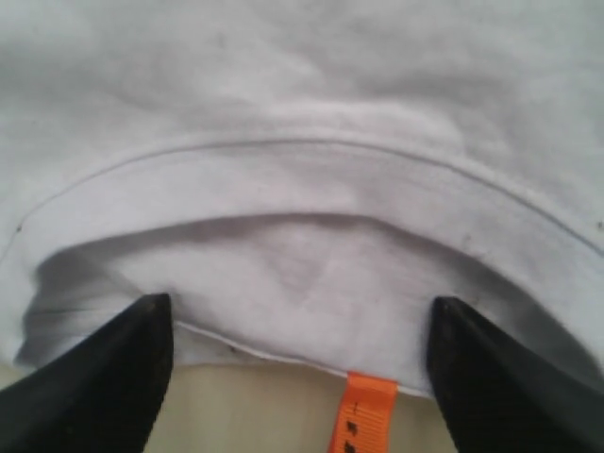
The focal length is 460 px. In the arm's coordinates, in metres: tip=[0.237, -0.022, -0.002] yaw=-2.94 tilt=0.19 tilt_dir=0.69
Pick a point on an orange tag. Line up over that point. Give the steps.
Orange tag: pixel (363, 415)
Spot straight below the gripper: (306, 329)
Error right in the image ≈ 0.015 m
Error up in the image ≈ -0.014 m
Image right, in the arm's axes = (cos(yaw), sin(yaw)) = (cos(-2.94), sin(-2.94)) = (-0.980, -0.200)
Image up, in the arm's axes = (-sin(yaw), cos(yaw)) = (0.200, -0.980)
Move = error right × image right + error up × image up = 0.015 × (-0.980, -0.200) + (-0.014) × (0.200, -0.980) = (-0.018, 0.011) m
Target = tip + move = (0.237, -0.022) + (-0.018, 0.011) = (0.219, -0.011) m
Distance to move = √((-0.018)² + 0.011²) = 0.021 m
Lined up before the move (within 0.02 m)? 0.021 ≥ 0.02, so no
